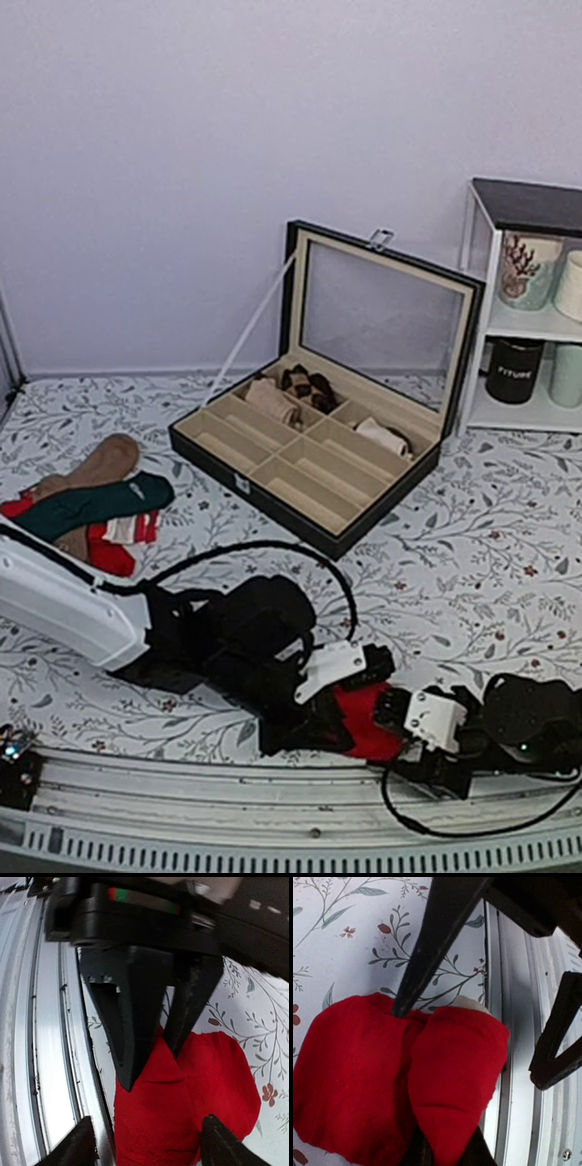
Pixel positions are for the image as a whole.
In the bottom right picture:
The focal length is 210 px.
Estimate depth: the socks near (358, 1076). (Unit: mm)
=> Its depth is about 93 mm.
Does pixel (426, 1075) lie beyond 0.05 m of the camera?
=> Yes
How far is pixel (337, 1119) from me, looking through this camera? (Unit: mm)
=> Depth: 83 mm.
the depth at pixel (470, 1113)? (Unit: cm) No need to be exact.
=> It's about 7 cm away.
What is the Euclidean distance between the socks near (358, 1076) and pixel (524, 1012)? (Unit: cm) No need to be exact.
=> It's about 12 cm.
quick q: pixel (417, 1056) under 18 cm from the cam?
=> Yes
